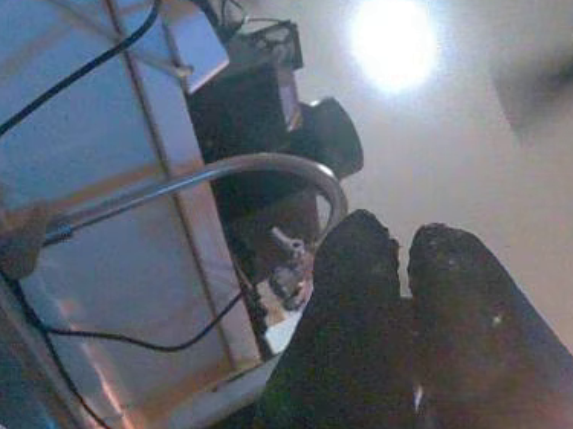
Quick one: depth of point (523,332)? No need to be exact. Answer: 7 centimeters
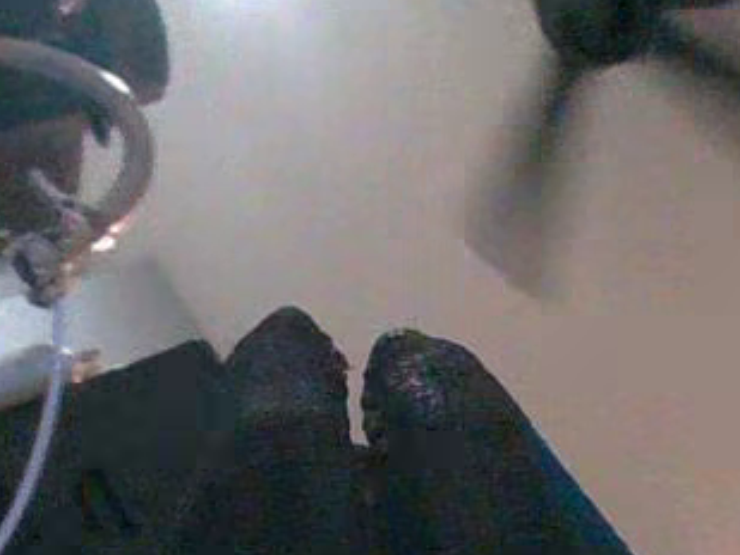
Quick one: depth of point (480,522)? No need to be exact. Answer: 7 centimeters
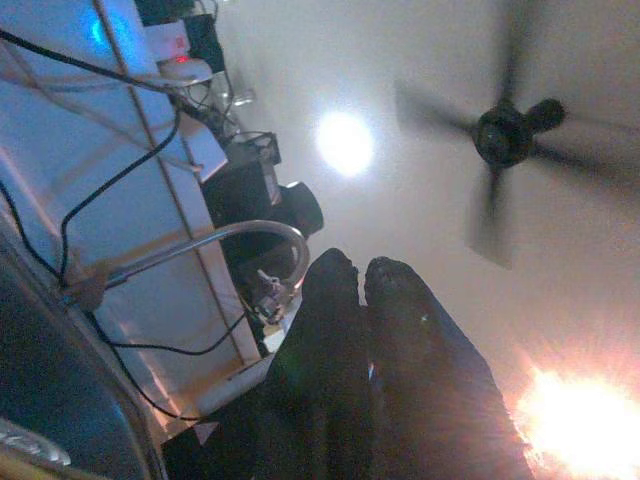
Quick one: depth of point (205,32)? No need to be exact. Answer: 54 centimeters
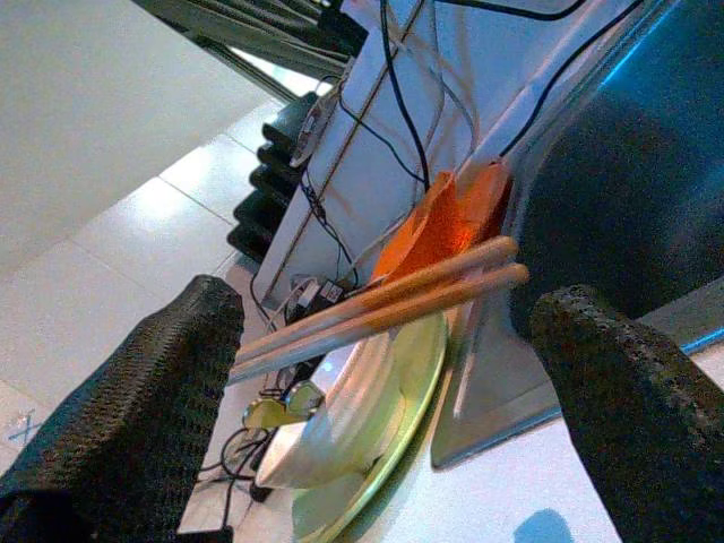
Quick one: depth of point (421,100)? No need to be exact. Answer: 58 centimeters
